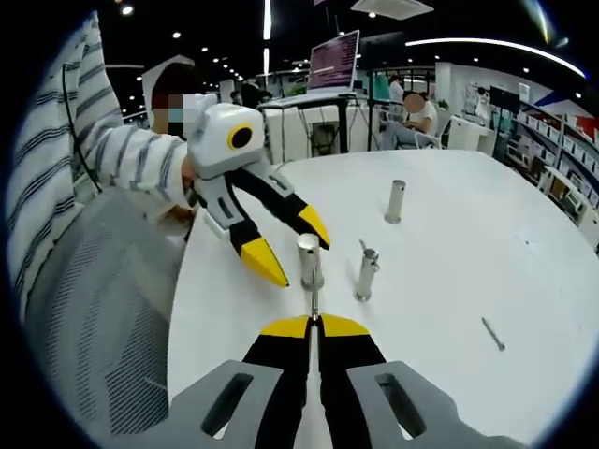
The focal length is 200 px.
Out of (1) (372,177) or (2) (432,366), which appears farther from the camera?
(1) (372,177)

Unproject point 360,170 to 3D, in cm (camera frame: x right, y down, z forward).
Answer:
(12.1, -13.5, 43.9)

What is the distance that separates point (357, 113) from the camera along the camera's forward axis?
1711 millimetres

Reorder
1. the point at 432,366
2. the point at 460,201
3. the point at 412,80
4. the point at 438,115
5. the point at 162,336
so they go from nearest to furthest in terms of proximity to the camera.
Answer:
1. the point at 432,366
2. the point at 162,336
3. the point at 460,201
4. the point at 438,115
5. the point at 412,80

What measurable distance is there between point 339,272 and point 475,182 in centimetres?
48.3

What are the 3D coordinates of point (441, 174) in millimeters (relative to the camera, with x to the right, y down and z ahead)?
(343, -140, 418)

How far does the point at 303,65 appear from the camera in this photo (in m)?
3.91

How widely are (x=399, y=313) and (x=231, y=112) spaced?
247 millimetres

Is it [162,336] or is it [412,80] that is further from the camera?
[412,80]

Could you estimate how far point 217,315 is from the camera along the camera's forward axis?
18.3cm

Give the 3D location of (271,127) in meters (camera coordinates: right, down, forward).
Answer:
(-0.378, -1.032, 1.821)

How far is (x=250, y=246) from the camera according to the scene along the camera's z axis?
15.8cm

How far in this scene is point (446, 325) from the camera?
148 mm

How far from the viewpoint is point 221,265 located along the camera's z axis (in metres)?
0.24

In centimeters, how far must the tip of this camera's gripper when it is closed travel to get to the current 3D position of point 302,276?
7.6

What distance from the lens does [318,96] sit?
511mm

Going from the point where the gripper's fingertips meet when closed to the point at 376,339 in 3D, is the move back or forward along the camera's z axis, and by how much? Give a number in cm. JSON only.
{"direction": "forward", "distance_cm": 2.9}

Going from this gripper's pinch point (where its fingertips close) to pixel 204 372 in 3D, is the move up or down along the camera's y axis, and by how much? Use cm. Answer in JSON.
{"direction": "down", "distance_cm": 7.5}

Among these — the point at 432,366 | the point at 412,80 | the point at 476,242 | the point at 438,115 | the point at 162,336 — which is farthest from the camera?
the point at 412,80

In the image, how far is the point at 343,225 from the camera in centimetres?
28.7

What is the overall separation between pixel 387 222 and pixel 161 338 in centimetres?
35.6

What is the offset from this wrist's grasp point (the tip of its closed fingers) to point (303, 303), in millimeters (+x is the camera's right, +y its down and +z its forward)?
(-9, 15, 68)

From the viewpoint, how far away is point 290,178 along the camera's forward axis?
1.410 feet

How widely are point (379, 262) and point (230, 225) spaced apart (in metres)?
0.17

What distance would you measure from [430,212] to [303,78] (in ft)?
17.97

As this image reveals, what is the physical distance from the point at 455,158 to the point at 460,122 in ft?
9.17

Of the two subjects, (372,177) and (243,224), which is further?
(372,177)
